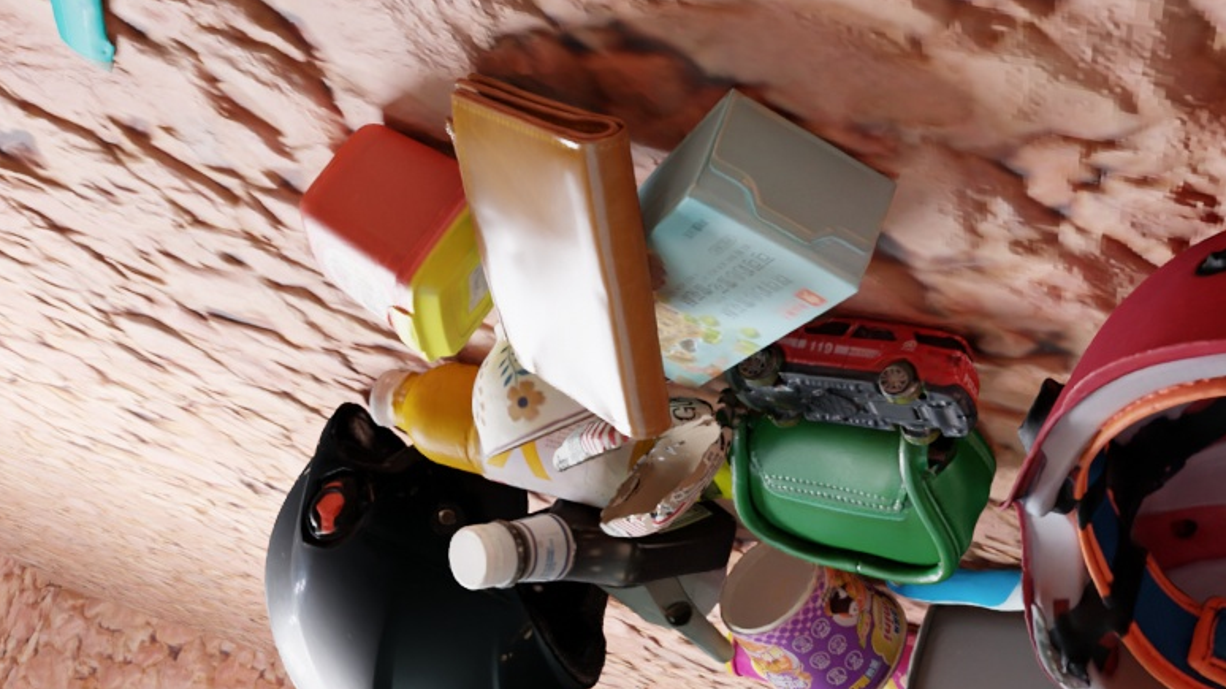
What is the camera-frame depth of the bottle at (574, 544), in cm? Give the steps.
Edge pixels: (449, 546), (734, 542)
Actual span across the view ≈ 17.2 cm
Apparent span = √((734 - 449)² + (546 - 542)²) = 285 px
Focal length ≈ 1450 px
Distance = focal length · actual span / apparent span = 1450 · 17.2 / 285 = 87.5 cm
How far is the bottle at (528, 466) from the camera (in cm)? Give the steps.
Edge pixels: (378, 377), (616, 491)
Actual span across the view ≈ 16.1 cm
Apparent span = √((616 - 378)² + (491 - 377)²) = 264 px
Distance = focal length · actual span / apparent span = 1450 · 16.1 / 264 = 88.4 cm
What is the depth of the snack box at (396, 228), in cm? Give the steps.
Edge pixels: (324, 166), (491, 308)
Actual span across the view ≈ 10.0 cm
Apparent span = √((491 - 324)² + (308 - 166)²) = 219 px
Distance = focal length · actual span / apparent span = 1450 · 10.0 / 219 = 66.2 cm
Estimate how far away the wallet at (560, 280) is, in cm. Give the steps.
Edge pixels: (530, 93), (615, 429)
Actual span across the view ≈ 14.0 cm
Apparent span = √((615 - 530)² + (429 - 93)²) = 347 px
Distance = focal length · actual span / apparent span = 1450 · 14.0 / 347 = 58.5 cm
